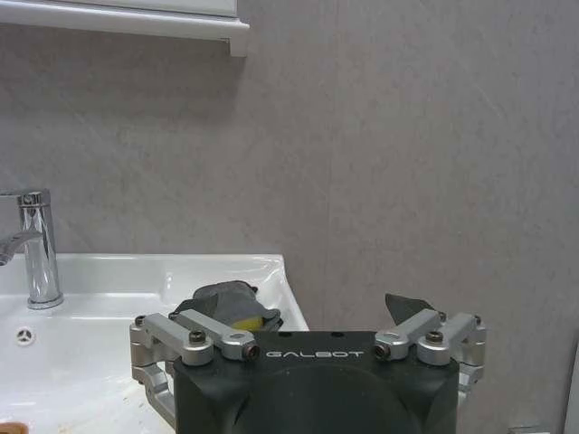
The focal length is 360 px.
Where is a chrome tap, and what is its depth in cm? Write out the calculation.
Position in the image: (37, 234)
Opposite edges: (20, 191), (35, 308)
Size in pixels = √((35 - 20)² + (308 - 191)²) = 118 px
Real size ≈ 19.3 cm
Depth = focal length · real size / size in pixels = 360 · 19.3 / 118 = 58.9 cm
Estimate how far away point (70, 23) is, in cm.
51.2
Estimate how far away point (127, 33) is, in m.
0.61
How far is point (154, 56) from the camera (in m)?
0.62
